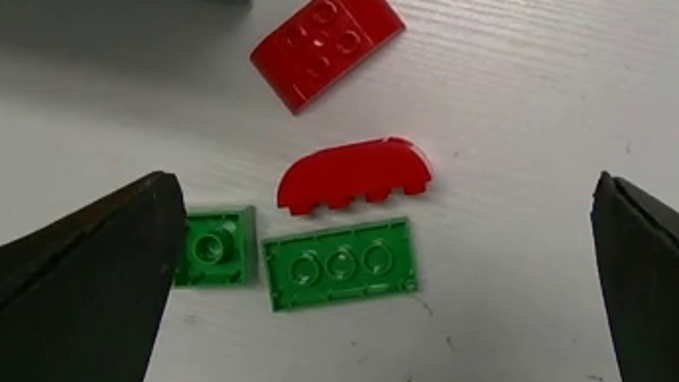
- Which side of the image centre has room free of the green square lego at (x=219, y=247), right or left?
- right
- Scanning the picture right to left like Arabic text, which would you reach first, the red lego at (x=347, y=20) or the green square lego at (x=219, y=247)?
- the red lego
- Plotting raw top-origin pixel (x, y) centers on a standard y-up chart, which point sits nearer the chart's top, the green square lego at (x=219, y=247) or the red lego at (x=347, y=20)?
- the green square lego
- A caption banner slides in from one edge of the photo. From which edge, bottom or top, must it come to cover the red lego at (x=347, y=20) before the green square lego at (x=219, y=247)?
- top
